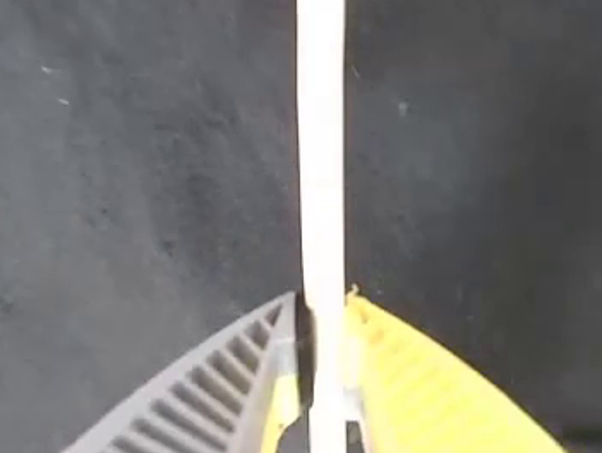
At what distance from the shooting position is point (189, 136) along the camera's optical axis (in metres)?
0.180

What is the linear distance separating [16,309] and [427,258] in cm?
10.4

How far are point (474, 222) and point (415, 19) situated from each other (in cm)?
4.9

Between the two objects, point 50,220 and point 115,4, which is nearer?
point 115,4

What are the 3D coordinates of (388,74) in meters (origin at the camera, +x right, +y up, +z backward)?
(0.019, 0.033, -0.169)

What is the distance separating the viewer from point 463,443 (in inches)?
3.68

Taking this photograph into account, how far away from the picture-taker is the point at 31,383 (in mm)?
210

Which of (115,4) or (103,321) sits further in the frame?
(103,321)

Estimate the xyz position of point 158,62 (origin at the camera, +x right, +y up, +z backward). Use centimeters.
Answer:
(-3.2, 3.6, -17.4)

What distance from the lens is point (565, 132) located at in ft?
0.554

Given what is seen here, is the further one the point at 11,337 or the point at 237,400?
the point at 11,337

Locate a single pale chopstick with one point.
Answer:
(321, 52)

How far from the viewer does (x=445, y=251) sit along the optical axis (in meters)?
0.183

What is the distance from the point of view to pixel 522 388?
194 mm

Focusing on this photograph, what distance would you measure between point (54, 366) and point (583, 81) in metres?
0.148

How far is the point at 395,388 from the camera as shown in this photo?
0.349 feet

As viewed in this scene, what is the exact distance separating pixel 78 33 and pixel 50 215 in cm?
4.5

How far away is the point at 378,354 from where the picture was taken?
11.5cm
